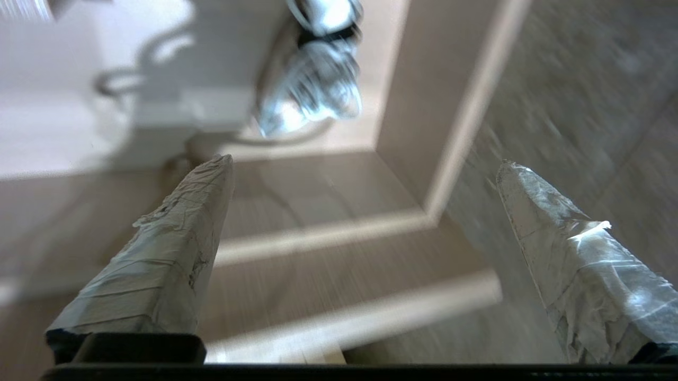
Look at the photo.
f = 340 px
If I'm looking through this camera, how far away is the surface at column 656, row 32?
Around 24.0 cm.
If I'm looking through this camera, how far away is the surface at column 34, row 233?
Around 25.3 cm.
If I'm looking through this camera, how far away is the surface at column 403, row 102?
Around 34.7 cm.
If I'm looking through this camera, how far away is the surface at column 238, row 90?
Around 32.0 cm.
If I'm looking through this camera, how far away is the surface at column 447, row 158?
Around 30.1 cm.
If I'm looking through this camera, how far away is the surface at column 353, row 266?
Around 28.6 cm.
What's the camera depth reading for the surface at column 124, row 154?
Roughly 31.5 cm.
